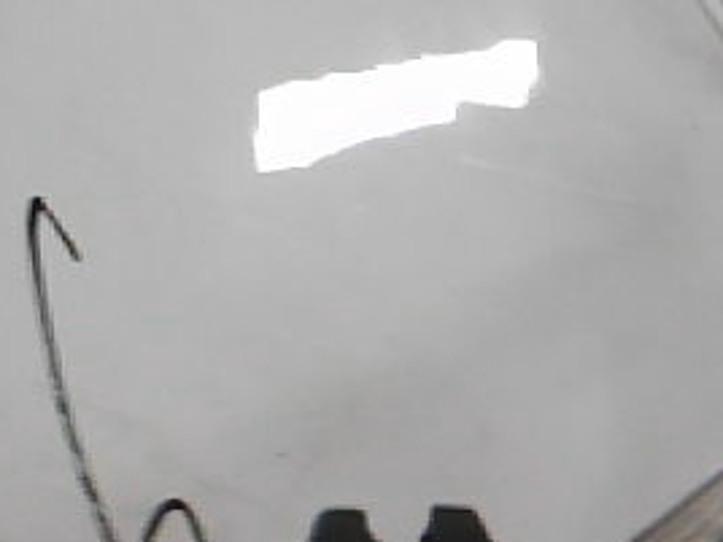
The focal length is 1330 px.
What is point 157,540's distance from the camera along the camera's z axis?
1.032ft

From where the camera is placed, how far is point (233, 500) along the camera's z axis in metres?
0.33

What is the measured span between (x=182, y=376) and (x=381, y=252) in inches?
3.67

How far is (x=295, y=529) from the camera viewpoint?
0.34 metres

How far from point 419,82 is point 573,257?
83 millimetres

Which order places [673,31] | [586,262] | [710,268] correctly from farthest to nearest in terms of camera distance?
1. [673,31]
2. [710,268]
3. [586,262]

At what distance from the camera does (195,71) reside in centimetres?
40.1

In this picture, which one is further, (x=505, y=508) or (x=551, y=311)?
(x=551, y=311)

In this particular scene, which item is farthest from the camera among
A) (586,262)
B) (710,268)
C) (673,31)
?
(673,31)

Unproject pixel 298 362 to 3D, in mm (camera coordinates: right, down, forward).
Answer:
(-17, 25, 369)

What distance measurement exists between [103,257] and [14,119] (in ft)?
0.14

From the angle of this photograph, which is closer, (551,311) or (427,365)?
(427,365)

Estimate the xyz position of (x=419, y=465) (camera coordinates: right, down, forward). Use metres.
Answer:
(0.016, 0.055, 0.378)

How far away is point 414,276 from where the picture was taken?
41.7 centimetres

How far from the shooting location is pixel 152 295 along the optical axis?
1.148ft

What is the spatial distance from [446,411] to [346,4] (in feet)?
0.51

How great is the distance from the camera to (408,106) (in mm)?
457

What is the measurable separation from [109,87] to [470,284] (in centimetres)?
13.3

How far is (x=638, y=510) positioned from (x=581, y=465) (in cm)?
2.5

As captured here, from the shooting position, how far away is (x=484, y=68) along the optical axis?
1.627 ft

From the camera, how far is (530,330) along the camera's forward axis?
438mm

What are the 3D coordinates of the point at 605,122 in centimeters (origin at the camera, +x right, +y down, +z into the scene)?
(9.8, -6.0, 53.0)

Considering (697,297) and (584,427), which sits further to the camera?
(697,297)
